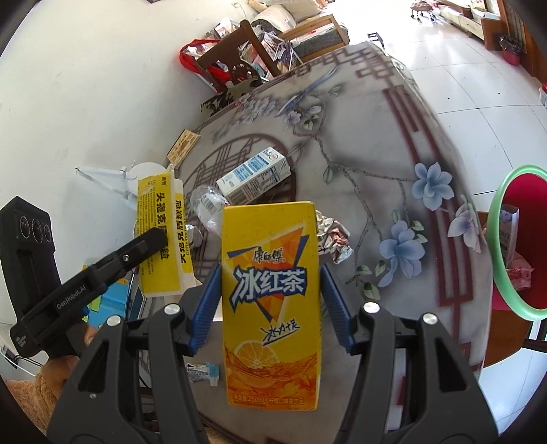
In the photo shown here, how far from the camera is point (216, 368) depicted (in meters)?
0.256

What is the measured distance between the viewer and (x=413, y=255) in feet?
0.612

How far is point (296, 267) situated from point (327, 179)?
0.216 meters

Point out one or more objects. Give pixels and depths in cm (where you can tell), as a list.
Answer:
- red bin (523, 239)
- iced tea carton (270, 300): 10.7 cm

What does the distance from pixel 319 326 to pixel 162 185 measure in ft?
0.536

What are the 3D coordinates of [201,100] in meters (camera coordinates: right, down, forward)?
(-0.407, -0.657, 1.045)

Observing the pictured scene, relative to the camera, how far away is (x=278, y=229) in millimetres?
117

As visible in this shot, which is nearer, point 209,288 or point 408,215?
point 209,288

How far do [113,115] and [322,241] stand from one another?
939 mm

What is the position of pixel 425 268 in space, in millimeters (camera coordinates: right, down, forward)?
(161, 57, 172)

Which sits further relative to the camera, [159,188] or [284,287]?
[159,188]

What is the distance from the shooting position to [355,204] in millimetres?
256

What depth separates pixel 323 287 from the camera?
107 mm

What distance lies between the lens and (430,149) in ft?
0.695

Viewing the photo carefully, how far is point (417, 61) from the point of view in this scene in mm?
1125

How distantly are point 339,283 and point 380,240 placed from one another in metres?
0.151

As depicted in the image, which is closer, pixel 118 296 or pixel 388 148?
pixel 388 148

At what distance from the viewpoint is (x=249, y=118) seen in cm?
53.1
